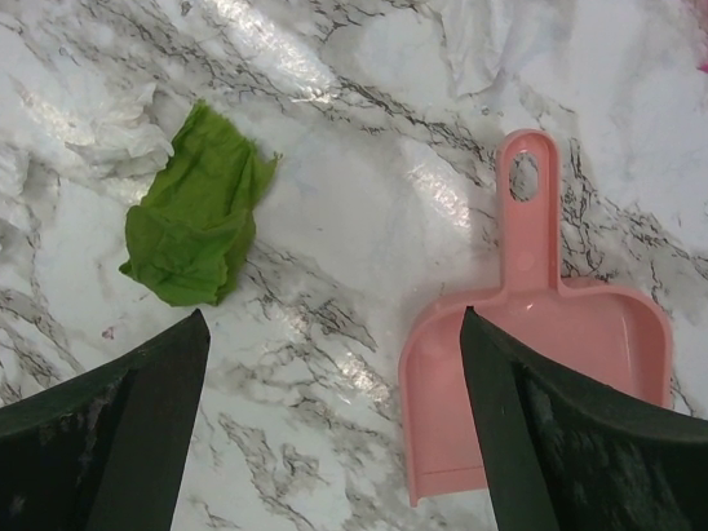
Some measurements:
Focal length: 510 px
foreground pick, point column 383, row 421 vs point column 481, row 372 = point column 481, row 372
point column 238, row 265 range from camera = 0.28 meters
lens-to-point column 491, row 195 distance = 0.27 meters
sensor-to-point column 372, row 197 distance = 0.27 meters
